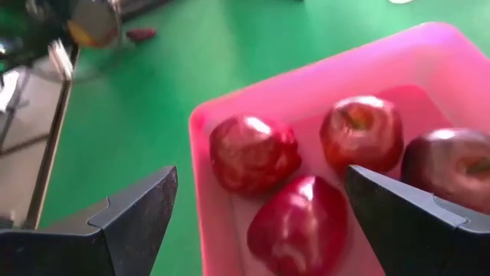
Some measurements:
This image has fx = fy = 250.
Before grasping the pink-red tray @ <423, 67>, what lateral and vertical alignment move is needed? 16.4 cm right, 3.5 cm up.
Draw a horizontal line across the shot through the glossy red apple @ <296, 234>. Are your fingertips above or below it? Above.
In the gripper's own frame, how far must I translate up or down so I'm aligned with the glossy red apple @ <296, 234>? 7.3 cm down.
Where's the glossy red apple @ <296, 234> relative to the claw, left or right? Right.
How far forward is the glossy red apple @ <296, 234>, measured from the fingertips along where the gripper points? ~4.9 cm.
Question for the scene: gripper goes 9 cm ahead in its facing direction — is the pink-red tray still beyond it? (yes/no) Yes.
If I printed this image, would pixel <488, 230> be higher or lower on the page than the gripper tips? Lower.
